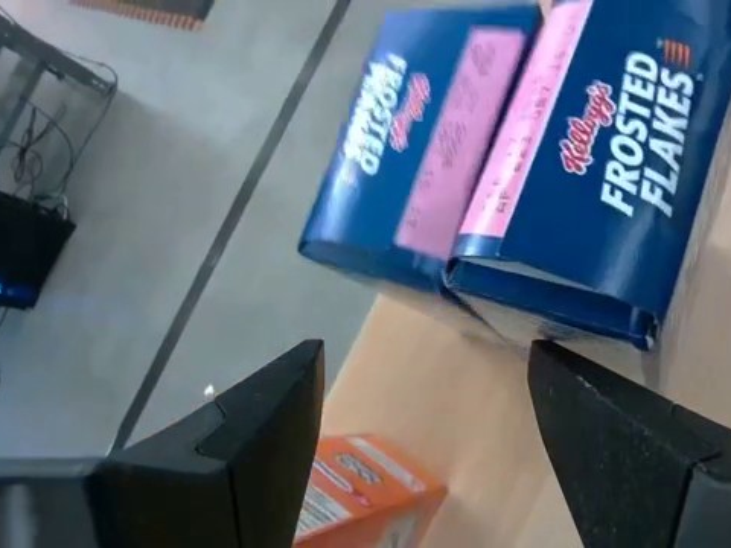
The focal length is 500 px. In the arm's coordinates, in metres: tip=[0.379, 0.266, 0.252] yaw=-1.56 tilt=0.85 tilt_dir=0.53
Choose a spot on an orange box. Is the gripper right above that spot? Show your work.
Orange box: pixel (373, 497)
Going straight down, the gripper lands at: (546, 407)
Gap right in the image ≈ -0.043 m
Gap up in the image ≈ -0.032 m
Image right, in the arm's axes = (cos(yaw), sin(yaw)) = (cos(-1.56), sin(-1.56)) = (0.011, -1.000)
Image up, in the arm's axes = (-sin(yaw), cos(yaw)) = (1.000, 0.011)
Move = gap right × image right + gap up × image up = -0.043 × (0.011, -1.000) + (-0.032) × (1.000, 0.011) = (-0.032, 0.043) m
Goal = tip + move = (0.379, 0.266) + (-0.032, 0.043) = (0.347, 0.309) m
Length of the move = √((-0.032)² + 0.043²) = 0.054 m
Lined up (within 0.02 m)? 0.054 ≥ 0.02, so no
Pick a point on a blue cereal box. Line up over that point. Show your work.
Blue cereal box: pixel (600, 187)
Going straight down, the gripper lands at: (546, 407)
Gap right in the image ≈ 0.040 m
Gap up in the image ≈ 0.023 m
Image right, in the arm's axes = (cos(yaw), sin(yaw)) = (cos(-1.56), sin(-1.56)) = (0.011, -1.000)
Image up, in the arm's axes = (-sin(yaw), cos(yaw)) = (1.000, 0.011)
Move = gap right × image right + gap up × image up = 0.040 × (0.011, -1.000) + 0.023 × (1.000, 0.011) = (0.023, -0.040) m
Goal = tip + move = (0.379, 0.266) + (0.023, -0.040) = (0.402, 0.226) m
Length of the move = √(0.023² + (-0.040)²) = 0.046 m
Lined up before the move (within 0.02 m)? 0.046 ≥ 0.02, so no
